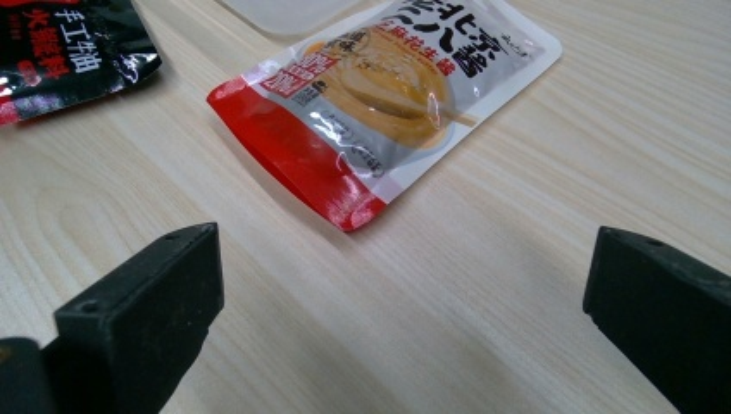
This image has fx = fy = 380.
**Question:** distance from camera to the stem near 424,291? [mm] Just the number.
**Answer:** Not found.

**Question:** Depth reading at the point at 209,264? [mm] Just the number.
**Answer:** 83

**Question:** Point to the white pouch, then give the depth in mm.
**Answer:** 388,95, 158 mm

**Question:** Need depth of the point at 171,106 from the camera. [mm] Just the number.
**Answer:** 174

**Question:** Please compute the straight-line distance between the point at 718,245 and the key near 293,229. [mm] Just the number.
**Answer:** Not in view.

